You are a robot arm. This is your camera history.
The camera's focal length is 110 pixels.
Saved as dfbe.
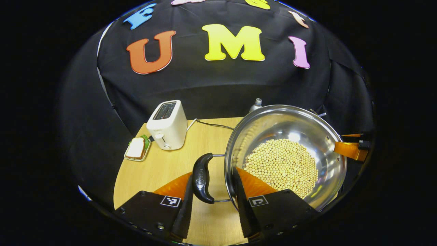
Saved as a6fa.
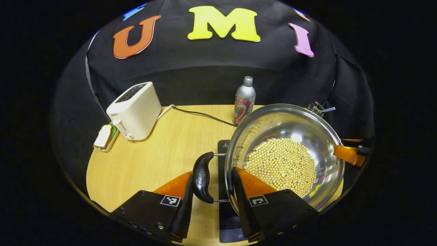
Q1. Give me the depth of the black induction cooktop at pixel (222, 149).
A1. 0.289m

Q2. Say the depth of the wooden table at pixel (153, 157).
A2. 0.279m

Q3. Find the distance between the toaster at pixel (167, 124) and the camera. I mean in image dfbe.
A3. 0.358m

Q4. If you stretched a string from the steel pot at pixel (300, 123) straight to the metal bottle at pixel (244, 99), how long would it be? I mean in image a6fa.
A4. 0.171m

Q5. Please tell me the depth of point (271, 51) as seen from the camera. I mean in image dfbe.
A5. 0.448m

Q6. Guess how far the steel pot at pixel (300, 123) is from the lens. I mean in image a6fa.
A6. 0.208m

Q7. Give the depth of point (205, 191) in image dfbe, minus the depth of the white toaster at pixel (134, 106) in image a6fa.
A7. -0.149m

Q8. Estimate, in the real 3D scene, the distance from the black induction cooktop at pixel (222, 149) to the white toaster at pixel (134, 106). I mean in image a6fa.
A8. 0.298m

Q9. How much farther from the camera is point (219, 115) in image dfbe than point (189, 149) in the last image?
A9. 0.406m

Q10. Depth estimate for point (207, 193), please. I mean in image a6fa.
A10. 0.106m

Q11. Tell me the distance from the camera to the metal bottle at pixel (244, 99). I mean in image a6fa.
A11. 0.298m

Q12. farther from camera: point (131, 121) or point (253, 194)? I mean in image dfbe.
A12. point (131, 121)

